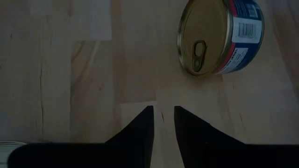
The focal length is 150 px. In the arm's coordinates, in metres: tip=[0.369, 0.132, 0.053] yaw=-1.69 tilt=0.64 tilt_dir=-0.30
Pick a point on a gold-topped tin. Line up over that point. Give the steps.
Gold-topped tin: pixel (220, 37)
Spot straight below the gripper: (151, 116)
Error right in the picture ≈ 0.052 m
Error up in the picture ≈ 0.066 m
Picture right, in the arm's axes = (cos(yaw), sin(yaw)) = (cos(-1.69), sin(-1.69)) = (-0.119, -0.993)
Picture up, in the arm's axes = (-sin(yaw), cos(yaw)) = (0.993, -0.119)
Move = error right * picture right + error up * picture up = 0.052 * (-0.119, -0.993) + 0.066 * (0.993, -0.119) = (0.059, -0.059) m
New position = tip + move = (0.369, 0.132) + (0.059, -0.059) = (0.428, 0.073) m
Length of the move = sqrt(0.059^2 + (-0.059)^2) = 0.083 m
Lined up before the move (within 0.02 m)? 0.083 >= 0.02, so no
